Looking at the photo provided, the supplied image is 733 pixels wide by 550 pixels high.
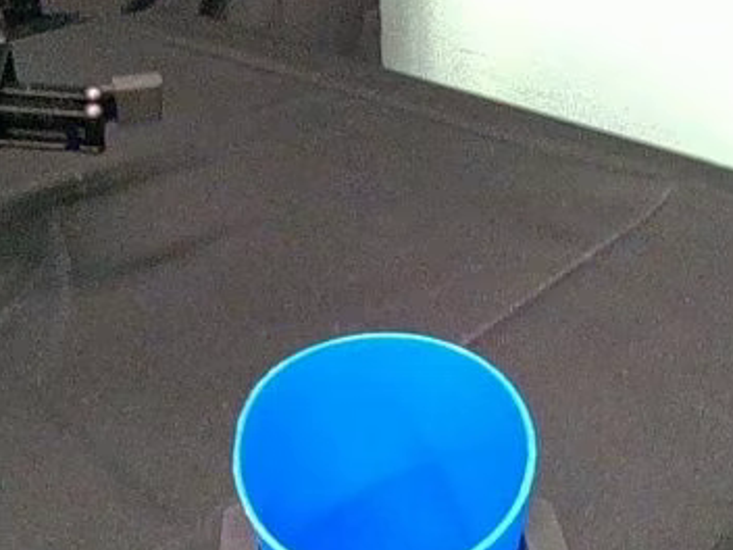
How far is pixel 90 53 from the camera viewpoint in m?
0.69

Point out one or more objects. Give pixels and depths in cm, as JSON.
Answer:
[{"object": "blue cup", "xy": [382, 509], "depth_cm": 19.0}]

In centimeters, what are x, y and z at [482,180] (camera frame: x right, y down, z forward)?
(6.3, -5.2, 45.1)

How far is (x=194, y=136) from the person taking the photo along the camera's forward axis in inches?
20.66

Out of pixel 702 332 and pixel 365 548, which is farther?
pixel 702 332

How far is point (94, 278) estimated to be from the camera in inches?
15.17

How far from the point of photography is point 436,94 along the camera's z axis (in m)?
0.56

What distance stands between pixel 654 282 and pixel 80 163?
0.34 metres

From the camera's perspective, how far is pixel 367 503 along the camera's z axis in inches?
7.43

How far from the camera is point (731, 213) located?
0.41m

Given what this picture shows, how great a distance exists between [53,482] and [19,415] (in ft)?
0.14

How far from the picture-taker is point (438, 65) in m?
0.95

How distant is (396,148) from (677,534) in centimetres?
29.8

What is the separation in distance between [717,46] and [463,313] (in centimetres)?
48.1

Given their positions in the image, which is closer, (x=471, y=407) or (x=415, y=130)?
(x=471, y=407)

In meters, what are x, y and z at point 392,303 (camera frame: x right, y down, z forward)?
(0.011, 0.012, 0.357)

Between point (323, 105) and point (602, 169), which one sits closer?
point (602, 169)

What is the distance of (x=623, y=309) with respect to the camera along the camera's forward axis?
345 mm
